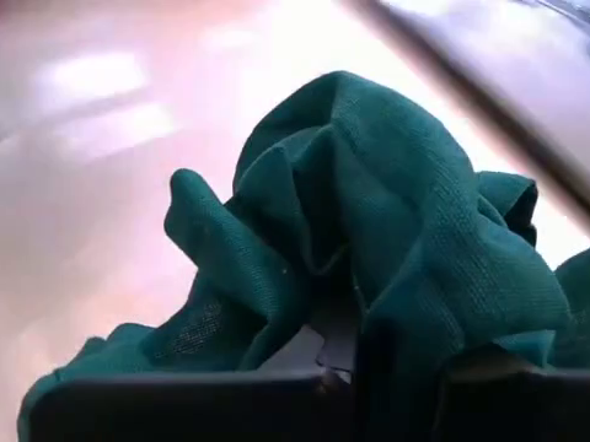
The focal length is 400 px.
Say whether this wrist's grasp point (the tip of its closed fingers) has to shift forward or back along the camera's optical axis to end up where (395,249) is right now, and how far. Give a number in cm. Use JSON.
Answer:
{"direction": "back", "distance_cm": 2.5}

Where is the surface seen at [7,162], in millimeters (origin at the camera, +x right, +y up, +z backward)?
(-186, 38, -278)

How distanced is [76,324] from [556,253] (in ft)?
1.146

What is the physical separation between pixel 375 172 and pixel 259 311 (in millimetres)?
43

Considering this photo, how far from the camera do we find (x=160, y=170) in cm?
29.3

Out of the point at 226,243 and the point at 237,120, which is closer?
the point at 226,243

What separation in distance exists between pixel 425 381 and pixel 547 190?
0.359 meters

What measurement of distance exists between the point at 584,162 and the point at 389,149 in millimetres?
405

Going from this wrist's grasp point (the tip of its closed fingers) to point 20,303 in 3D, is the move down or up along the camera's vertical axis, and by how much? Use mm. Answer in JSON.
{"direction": "down", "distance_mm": 27}

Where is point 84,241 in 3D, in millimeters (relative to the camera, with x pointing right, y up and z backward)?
(-128, -12, -258)

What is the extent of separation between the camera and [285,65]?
0.377 metres

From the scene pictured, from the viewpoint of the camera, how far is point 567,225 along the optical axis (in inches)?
12.98

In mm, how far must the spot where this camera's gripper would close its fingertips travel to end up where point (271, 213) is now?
35

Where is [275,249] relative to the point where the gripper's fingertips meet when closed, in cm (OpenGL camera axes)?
(-2.7, 1.1, -0.1)

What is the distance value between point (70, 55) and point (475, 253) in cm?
36.9

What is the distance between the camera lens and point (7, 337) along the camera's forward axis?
0.224m

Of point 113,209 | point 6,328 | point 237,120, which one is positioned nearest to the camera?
point 6,328

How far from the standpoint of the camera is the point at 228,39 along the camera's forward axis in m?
0.382

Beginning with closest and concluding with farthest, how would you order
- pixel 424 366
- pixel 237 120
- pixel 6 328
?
1. pixel 424 366
2. pixel 6 328
3. pixel 237 120

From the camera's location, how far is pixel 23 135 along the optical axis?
0.291m

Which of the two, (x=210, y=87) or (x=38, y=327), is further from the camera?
(x=210, y=87)

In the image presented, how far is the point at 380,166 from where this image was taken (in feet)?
0.289

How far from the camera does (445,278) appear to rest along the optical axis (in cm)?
7.0

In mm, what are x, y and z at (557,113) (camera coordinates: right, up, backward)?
(294, 121, -414)

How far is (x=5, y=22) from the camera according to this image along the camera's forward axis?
13.60 inches

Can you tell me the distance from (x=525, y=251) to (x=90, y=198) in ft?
0.882
